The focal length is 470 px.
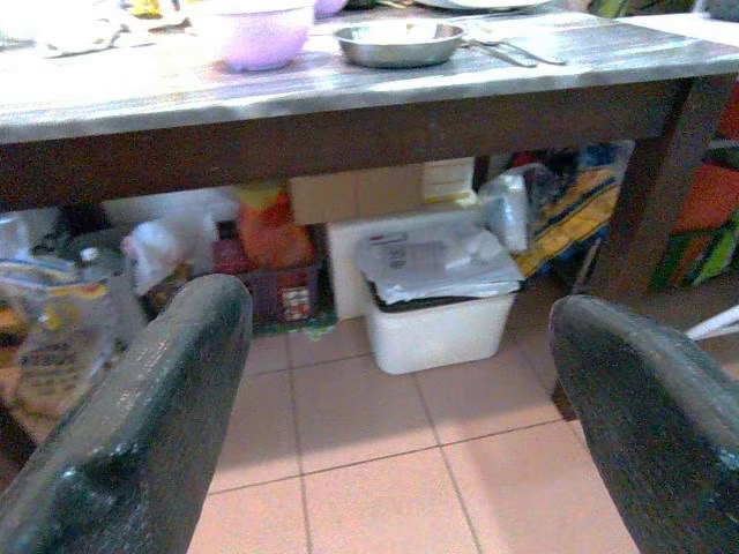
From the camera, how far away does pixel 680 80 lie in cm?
55.9

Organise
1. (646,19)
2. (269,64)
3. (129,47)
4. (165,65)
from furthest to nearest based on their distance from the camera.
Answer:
(646,19) > (129,47) > (165,65) > (269,64)

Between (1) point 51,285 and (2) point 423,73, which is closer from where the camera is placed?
(2) point 423,73

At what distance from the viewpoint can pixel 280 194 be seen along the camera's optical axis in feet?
3.62

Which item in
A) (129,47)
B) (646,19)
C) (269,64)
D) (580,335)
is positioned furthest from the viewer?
(646,19)

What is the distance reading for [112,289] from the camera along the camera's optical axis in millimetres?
985

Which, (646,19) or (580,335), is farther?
(646,19)

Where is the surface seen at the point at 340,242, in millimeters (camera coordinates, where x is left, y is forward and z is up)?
(81, 1120, 80)

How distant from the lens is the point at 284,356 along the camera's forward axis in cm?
119.1

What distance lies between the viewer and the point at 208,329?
3.04 inches

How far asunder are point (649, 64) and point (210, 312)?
59.7 centimetres

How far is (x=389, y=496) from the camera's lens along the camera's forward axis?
2.893 ft

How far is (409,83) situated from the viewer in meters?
0.48

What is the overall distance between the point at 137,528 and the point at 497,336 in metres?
1.07

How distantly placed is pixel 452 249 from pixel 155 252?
66.4cm

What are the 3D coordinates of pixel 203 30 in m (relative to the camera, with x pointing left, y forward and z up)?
(0.188, 0.515, 0.272)

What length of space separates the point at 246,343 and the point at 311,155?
0.45 m

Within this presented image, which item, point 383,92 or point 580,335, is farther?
point 383,92

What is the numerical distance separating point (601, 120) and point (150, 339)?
0.62m

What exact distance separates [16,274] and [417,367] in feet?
2.83

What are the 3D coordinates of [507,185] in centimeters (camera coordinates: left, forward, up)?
(-30.1, 105.6, 20.6)

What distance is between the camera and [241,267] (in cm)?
114.1

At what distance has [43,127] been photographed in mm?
431
